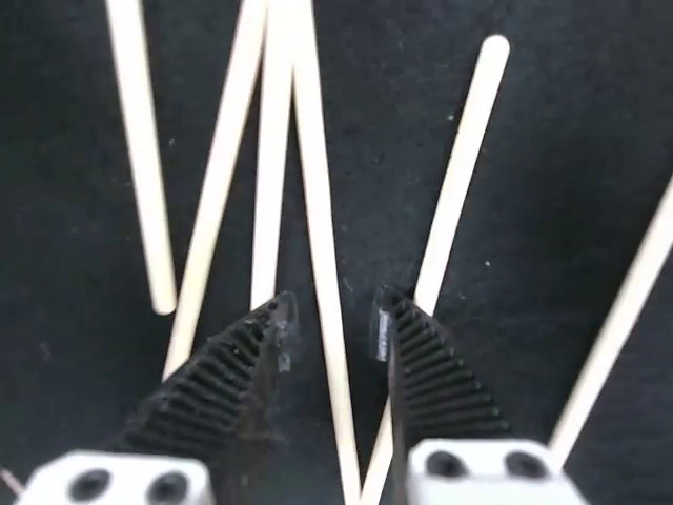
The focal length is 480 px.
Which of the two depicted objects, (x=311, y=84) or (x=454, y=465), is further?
(x=311, y=84)

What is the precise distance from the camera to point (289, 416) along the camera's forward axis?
0.481 feet

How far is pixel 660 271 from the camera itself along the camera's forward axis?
0.126 metres

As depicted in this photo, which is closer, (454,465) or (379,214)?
(454,465)

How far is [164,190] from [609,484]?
0.164m

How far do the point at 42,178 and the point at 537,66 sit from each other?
122 millimetres

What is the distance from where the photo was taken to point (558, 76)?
0.355 feet

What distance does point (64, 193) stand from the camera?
0.122 m

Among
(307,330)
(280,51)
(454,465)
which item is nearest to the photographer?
(454,465)

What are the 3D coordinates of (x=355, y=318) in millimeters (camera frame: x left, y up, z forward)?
(-7, -20, 134)

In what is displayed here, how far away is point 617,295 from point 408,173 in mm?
67

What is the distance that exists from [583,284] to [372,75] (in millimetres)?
78

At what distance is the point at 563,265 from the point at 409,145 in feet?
0.172

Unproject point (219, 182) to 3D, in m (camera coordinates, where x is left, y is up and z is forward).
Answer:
(0.028, 0.016, 0.119)

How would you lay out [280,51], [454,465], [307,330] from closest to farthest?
[454,465] < [280,51] < [307,330]

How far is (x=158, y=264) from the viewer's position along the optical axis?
12.7 cm

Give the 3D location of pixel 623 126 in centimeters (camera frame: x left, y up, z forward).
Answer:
(-6.9, 2.8, 11.2)

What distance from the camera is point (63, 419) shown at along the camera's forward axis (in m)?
0.150

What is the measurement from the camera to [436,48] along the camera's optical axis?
106 mm

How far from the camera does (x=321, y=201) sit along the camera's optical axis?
0.120 meters

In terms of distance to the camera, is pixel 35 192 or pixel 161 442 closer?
pixel 161 442

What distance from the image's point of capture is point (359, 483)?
6.13 inches

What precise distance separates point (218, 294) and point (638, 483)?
147 millimetres
